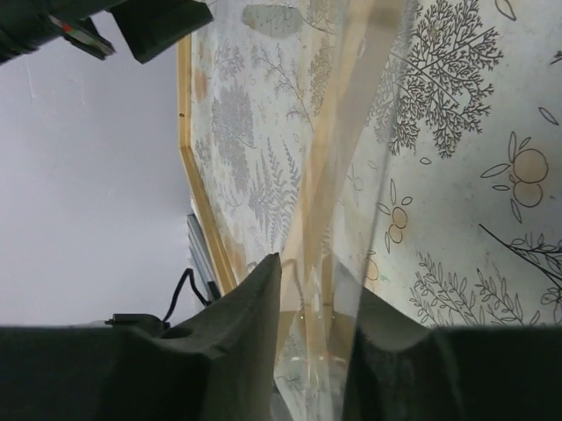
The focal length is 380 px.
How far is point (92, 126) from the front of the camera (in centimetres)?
63.0

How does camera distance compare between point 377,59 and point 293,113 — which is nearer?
point 377,59

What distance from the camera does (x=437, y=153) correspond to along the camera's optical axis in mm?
133

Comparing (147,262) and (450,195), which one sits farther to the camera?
(147,262)

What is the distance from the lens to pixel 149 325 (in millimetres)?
481

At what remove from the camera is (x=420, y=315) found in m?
0.15

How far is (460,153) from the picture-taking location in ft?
0.40

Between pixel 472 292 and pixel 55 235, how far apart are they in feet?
2.37

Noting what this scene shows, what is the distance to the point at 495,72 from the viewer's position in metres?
0.11

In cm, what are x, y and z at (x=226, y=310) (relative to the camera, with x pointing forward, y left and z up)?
(8.8, 1.2, -2.3)

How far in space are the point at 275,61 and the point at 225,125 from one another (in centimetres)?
15.4

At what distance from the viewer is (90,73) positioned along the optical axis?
0.60 metres

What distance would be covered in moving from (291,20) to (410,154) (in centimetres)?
12.9

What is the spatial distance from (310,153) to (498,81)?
0.12 metres

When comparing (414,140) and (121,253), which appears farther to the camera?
(121,253)

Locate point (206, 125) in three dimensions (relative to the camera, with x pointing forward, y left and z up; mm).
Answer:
(487, 93, 107)

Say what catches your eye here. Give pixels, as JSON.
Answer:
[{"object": "clear pane", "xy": [347, 114]}]

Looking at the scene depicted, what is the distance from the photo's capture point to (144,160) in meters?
0.68
